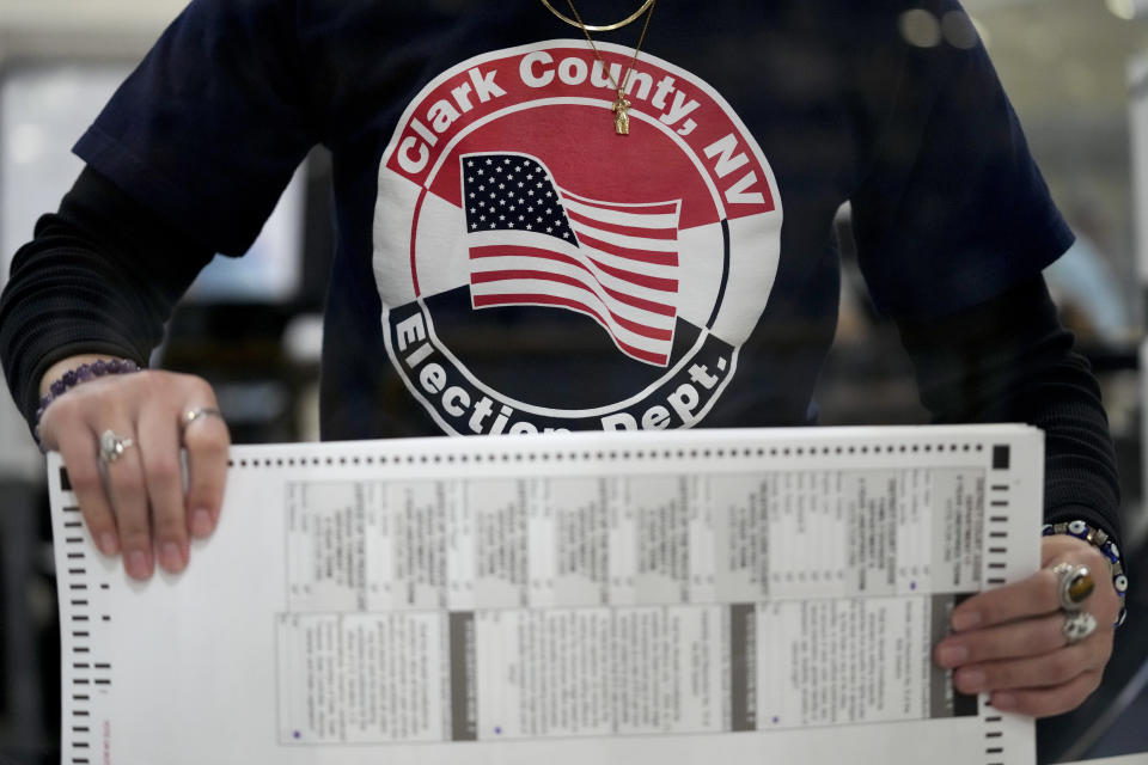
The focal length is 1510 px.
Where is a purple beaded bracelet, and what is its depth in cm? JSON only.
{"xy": [83, 378], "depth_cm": 75.3}
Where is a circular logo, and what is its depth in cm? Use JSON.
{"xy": [574, 238], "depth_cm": 77.1}
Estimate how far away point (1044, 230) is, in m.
0.826
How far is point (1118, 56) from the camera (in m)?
0.902
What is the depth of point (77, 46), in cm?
82.6
